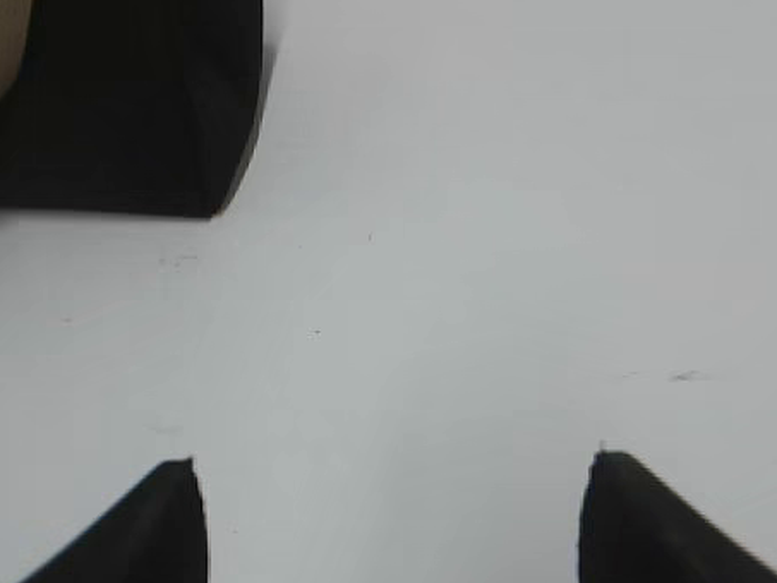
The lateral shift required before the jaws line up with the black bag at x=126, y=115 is 0.122 m to the left.
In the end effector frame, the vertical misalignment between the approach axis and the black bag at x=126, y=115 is 0.010 m up.
